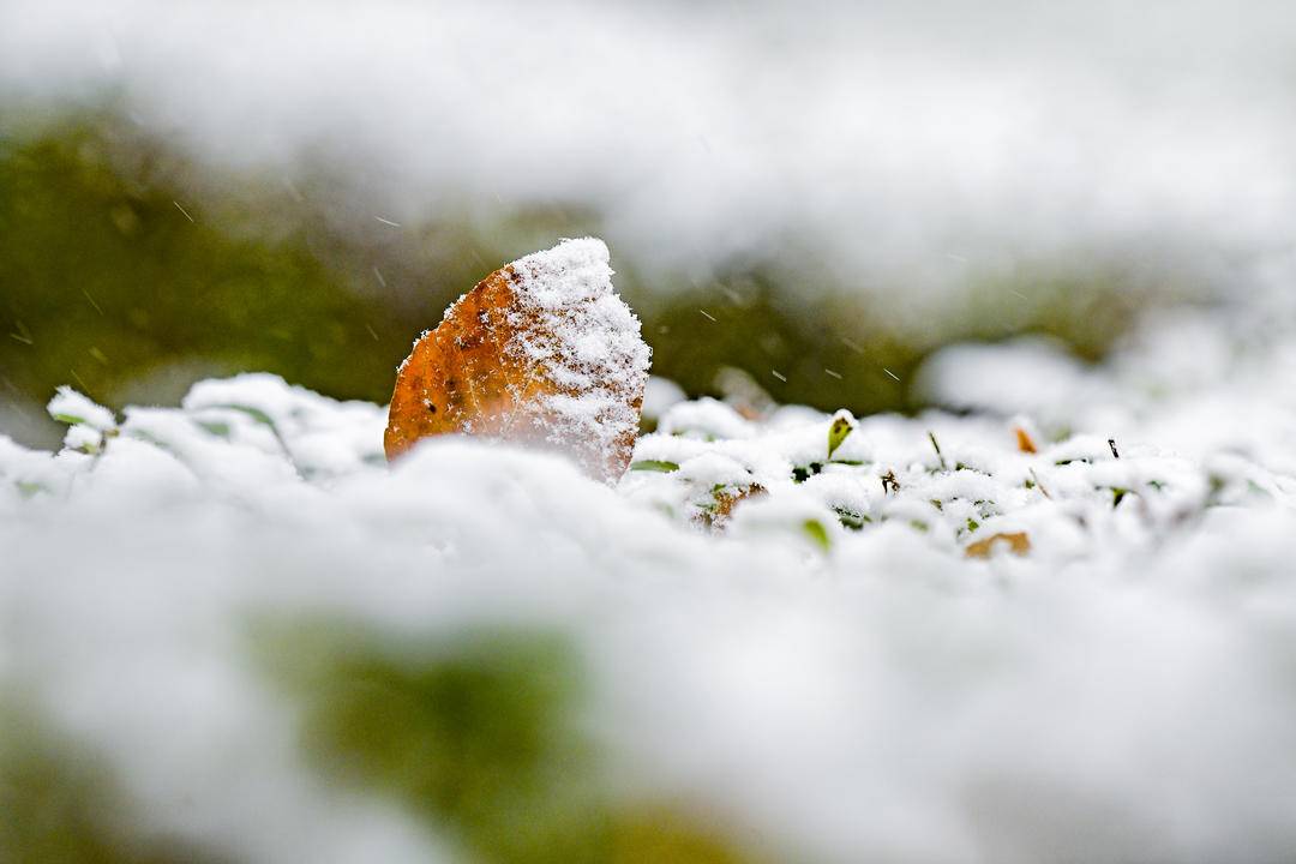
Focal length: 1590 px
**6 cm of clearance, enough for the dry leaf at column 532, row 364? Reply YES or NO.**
YES.

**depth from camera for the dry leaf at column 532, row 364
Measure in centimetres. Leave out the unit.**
30.0

